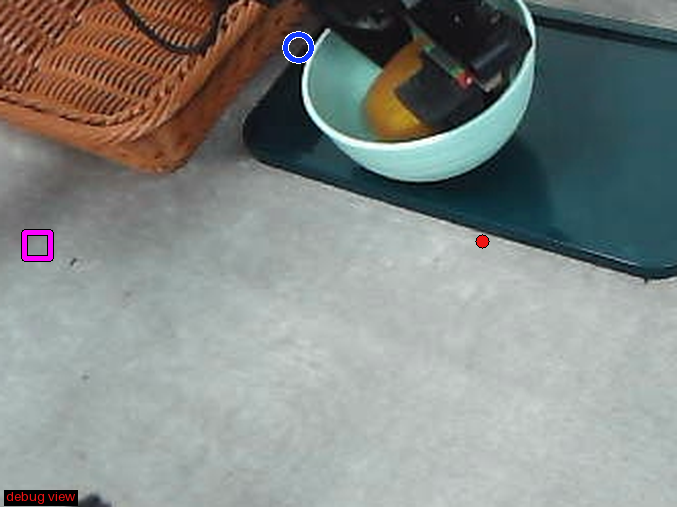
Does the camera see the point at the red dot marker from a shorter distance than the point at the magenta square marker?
Yes

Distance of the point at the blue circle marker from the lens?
58.4cm

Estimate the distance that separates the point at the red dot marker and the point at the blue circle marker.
19.9cm

